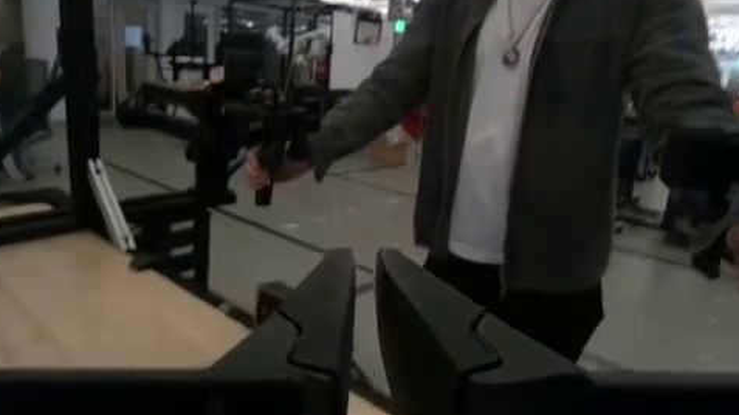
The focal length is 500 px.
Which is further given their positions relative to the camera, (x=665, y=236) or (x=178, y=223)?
(x=665, y=236)

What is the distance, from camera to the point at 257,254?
302.0 cm

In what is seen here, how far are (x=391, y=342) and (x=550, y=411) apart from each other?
0.05 m

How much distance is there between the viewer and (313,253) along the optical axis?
10.114 ft

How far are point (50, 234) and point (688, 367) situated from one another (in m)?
2.46

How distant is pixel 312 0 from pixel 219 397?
18.688ft

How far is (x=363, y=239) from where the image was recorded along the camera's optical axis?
336.5cm

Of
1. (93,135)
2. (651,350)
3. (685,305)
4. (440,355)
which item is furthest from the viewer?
(685,305)

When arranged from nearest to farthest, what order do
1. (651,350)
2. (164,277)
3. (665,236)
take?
(164,277), (651,350), (665,236)

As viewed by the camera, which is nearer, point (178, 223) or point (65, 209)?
point (65, 209)

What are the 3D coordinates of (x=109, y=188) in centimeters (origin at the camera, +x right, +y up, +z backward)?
(-40.3, 3.0, -74.2)

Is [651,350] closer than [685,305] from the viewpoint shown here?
Yes

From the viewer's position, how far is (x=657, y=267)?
3474 millimetres

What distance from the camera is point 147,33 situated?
16.688 ft

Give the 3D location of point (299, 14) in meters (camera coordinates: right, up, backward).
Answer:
(-0.754, 2.068, -5.254)

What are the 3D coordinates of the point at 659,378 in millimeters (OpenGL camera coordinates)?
(20, -12, -38)

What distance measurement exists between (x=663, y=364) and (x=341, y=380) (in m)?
2.60

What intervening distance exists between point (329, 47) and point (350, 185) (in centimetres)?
159.0

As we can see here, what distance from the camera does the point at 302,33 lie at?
5.26 meters

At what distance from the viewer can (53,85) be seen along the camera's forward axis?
26.32 inches

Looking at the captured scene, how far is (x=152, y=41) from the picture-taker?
5.14 meters

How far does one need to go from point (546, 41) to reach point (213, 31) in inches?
204.07

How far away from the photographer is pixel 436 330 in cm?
7.1
